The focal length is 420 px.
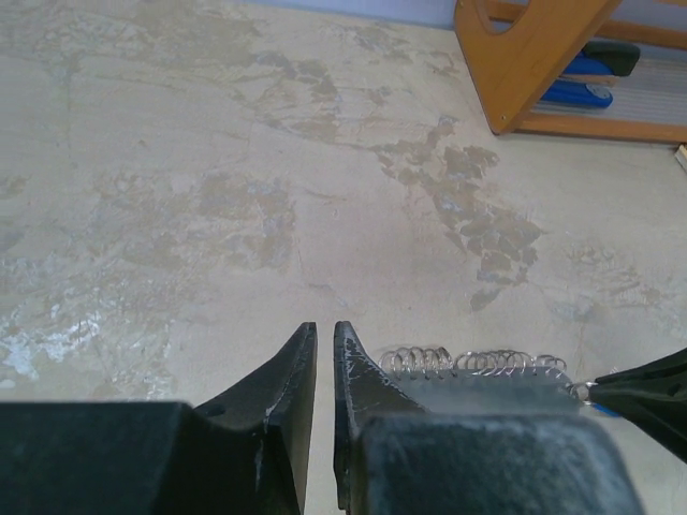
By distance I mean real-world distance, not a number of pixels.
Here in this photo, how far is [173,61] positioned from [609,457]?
0.423 m

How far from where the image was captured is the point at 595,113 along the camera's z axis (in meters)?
0.470

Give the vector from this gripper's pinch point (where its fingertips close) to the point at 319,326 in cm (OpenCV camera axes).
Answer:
(-1.3, 2.1, 14.5)

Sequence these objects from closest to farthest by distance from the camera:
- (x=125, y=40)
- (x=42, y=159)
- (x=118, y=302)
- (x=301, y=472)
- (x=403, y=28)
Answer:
(x=301, y=472) < (x=118, y=302) < (x=42, y=159) < (x=125, y=40) < (x=403, y=28)

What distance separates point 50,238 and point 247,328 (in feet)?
0.472

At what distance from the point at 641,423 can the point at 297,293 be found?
0.790ft

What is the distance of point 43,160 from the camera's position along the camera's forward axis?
0.297 metres

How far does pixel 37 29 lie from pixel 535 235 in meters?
0.464

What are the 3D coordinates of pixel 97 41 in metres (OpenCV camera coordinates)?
(-0.217, -0.189, 0.355)

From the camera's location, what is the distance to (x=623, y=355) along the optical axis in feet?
1.135

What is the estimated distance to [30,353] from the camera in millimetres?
244

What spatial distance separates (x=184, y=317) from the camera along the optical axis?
27.5 centimetres

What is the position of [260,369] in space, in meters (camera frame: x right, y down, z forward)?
(-0.021, 0.026, 0.098)

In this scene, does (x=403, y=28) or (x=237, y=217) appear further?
(x=403, y=28)

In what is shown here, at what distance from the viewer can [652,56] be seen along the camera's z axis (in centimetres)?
56.0

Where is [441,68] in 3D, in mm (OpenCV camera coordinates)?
(101, -209, 450)

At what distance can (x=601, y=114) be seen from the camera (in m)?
0.474

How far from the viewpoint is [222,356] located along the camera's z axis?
270 mm

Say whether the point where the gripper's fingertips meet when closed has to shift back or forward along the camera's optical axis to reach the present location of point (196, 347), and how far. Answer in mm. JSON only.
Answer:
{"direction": "forward", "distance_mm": 120}

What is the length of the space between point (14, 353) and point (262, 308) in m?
0.146

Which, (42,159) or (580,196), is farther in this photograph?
(580,196)

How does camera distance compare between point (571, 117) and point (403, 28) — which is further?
point (403, 28)

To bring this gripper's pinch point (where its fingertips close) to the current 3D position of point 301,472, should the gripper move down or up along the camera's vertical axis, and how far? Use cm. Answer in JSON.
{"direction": "down", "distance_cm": 2.8}

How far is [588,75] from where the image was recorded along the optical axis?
0.438 meters

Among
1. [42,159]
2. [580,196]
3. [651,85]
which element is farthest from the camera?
[651,85]

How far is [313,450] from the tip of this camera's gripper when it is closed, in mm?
145

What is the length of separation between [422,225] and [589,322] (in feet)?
0.540
